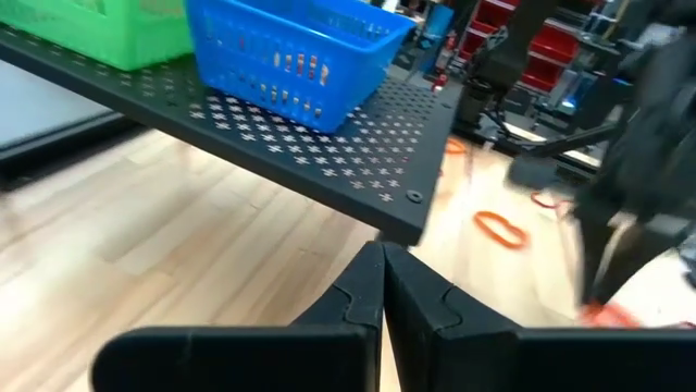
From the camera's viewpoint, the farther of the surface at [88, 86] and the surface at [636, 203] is the surface at [636, 203].
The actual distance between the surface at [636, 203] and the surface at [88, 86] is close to 36 cm.
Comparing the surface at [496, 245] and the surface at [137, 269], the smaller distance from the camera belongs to the surface at [137, 269].
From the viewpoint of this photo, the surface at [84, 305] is 23 cm away.
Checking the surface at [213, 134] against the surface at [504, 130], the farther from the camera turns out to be the surface at [504, 130].
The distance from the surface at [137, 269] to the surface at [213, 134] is 15 cm.
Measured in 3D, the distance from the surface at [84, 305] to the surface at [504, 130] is 66 cm.
